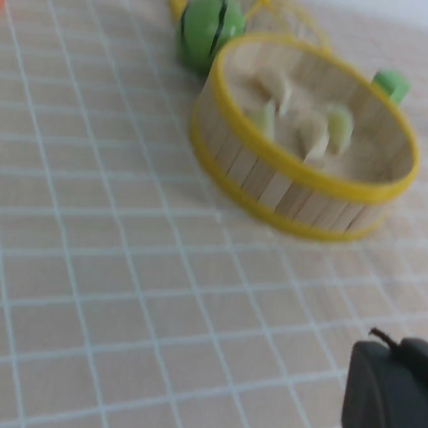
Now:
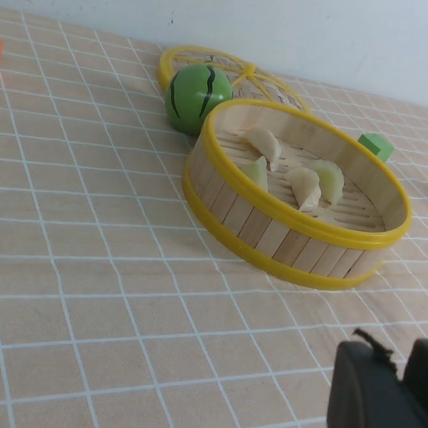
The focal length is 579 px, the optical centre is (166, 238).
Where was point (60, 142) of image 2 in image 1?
[68, 85]
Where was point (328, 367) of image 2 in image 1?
[322, 325]
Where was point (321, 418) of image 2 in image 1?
[310, 376]
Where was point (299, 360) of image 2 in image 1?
[293, 316]
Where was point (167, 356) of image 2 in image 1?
[165, 312]
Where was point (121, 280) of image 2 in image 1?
[124, 234]
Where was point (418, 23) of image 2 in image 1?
out of view
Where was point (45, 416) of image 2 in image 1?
[48, 370]
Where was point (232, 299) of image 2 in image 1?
[232, 254]
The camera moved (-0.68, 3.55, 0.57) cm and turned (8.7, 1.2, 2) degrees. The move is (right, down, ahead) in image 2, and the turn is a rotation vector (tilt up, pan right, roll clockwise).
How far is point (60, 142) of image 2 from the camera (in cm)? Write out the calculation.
Same point in image 1: (68, 85)
Lens distortion: small
With the camera's turn undone = (68, 85) rotated by (-8.7, -1.2, -2) degrees = (55, 179)
Shift in y = 179 - 142 = 37 px
Pixels from centre = 179 - 238 = -59 px
Depth = (focal length * move down - pixels from centre * move ahead) / shift = (579 * 3.55 - (-59) * 0.57) / 37 = (2055.45 - (-33.63)) / 37 = 2089.08 / 37 = 56.5 cm
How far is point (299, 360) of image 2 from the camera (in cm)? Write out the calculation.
Same point in image 1: (293, 316)
Lens distortion: small
With the camera's turn undone = (293, 316) rotated by (-8.7, -1.2, -2) degrees = (288, 403)
Shift in y = 403 - 360 = 43 px
Pixels from centre = 403 - 238 = 165 px
Depth = (focal length * move down - pixels from centre * move ahead) / shift = (579 * 3.55 - 165 * 0.57) / 43 = (2055.45 - 94.05) / 43 = 1961.4 / 43 = 45.6 cm
